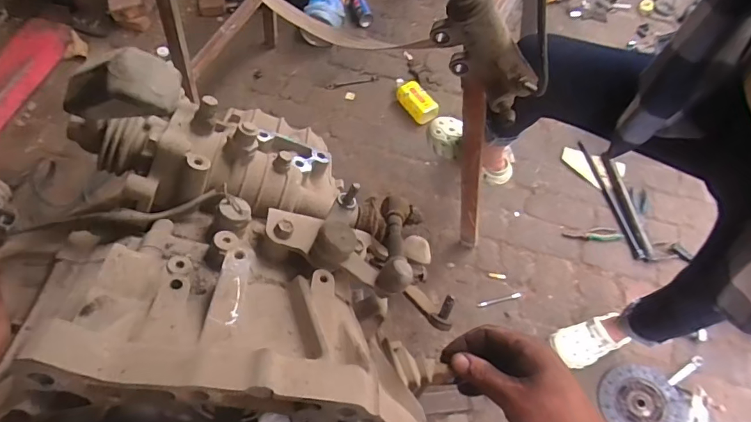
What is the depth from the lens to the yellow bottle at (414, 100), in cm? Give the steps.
Edge pixels: (397, 81), (433, 119)
True size parallel to the image plane ≈ 18.7 cm
Size in the image = sqrt((433 - 397)^2 + (119 - 81)^2) = 52 px
Focal length ≈ 470 px
Depth = focal length * true size / size in the image = 470 * 18.7 / 52 = 169.0 cm
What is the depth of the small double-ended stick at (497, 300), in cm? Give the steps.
Edge pixels: (476, 306), (522, 294)
True size parallel to the image plane ≈ 14.5 cm
Size in the image = sqrt((522 - 476)^2 + (306 - 294)^2) = 48 px
Depth = focal length * true size / size in the image = 470 * 14.5 / 48 = 142.0 cm
